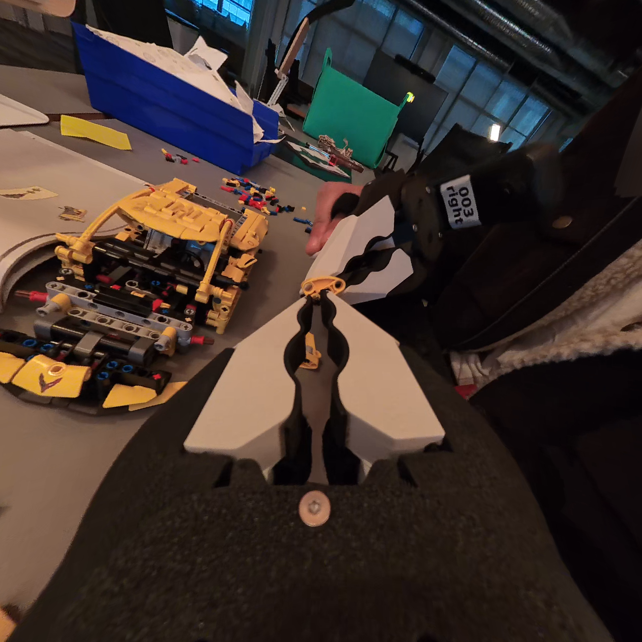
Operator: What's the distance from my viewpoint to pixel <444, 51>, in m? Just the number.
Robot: 4.998
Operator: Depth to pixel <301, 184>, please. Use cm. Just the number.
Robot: 65.4
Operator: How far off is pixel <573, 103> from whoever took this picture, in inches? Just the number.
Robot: 186.0
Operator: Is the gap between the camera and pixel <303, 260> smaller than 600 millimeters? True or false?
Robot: True
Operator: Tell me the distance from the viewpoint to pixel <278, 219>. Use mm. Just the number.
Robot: 448
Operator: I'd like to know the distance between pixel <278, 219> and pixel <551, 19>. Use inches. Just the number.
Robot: 236.9
